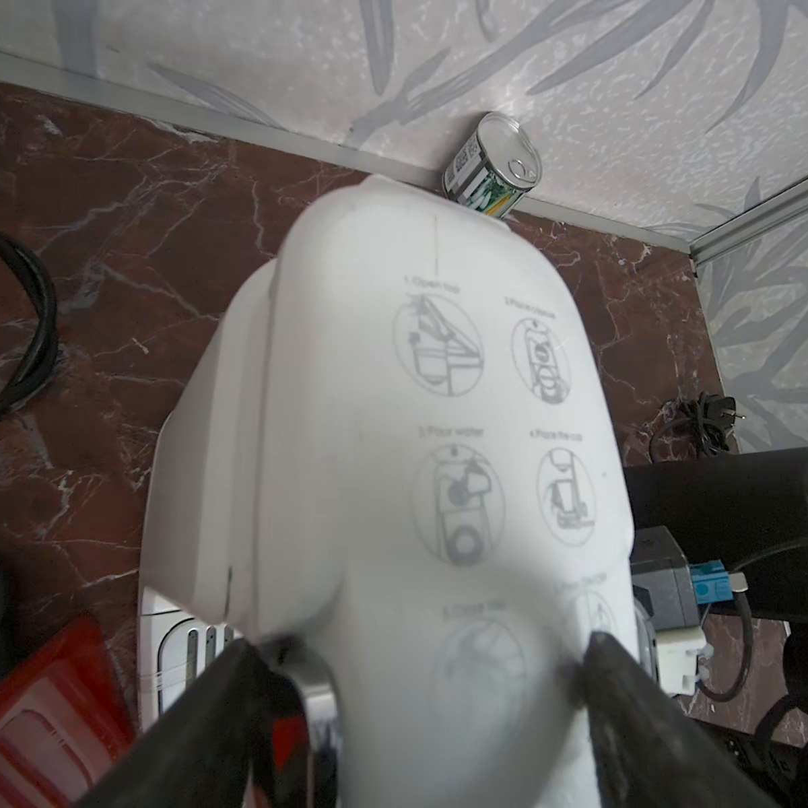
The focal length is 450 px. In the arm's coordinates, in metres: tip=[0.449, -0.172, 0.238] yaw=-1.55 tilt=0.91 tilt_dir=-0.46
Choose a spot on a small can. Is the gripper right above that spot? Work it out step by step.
Small can: pixel (493, 172)
Where the gripper would land: (421, 658)
Offset right in the image ≈ 0.170 m
Offset up in the image ≈ 0.326 m
Image right, in the arm's axes = (cos(yaw), sin(yaw)) = (cos(-1.55), sin(-1.55)) = (0.021, -1.000)
Image up, in the arm's axes = (-sin(yaw), cos(yaw)) = (1.000, 0.021)
Move = offset right × image right + offset up × image up = 0.170 × (0.021, -1.000) + 0.326 × (1.000, 0.021) = (0.330, -0.163) m
New position = tip + move = (0.449, -0.172) + (0.330, -0.163) = (0.779, -0.335) m
Distance to move = √(0.330² + (-0.163)²) = 0.368 m
Lined up (within 0.02 m)? 0.368 ≥ 0.02, so no
